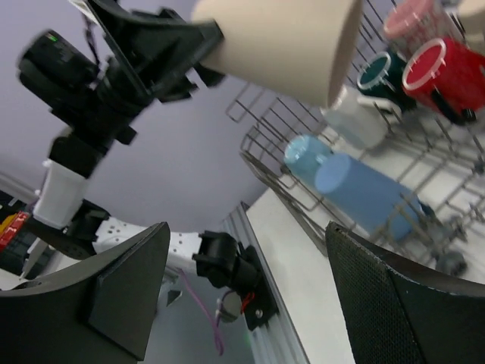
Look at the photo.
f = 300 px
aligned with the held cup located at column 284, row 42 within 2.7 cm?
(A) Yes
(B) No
(B) No

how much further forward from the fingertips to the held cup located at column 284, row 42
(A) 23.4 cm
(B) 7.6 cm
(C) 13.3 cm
(C) 13.3 cm

